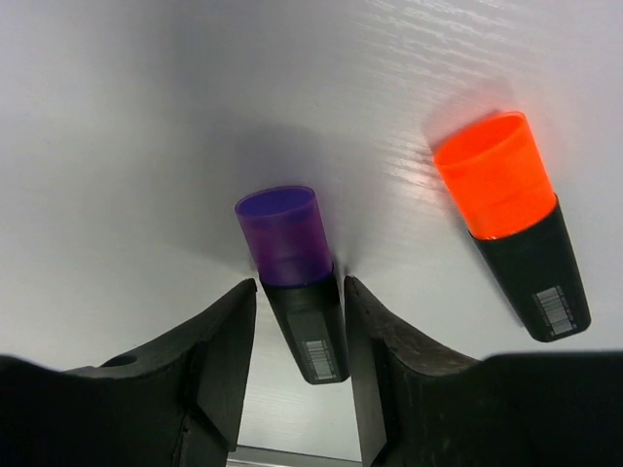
Query: Is the TCP nearer the purple cap at (279,219) or the orange cap at (490,164)?
Result: The purple cap
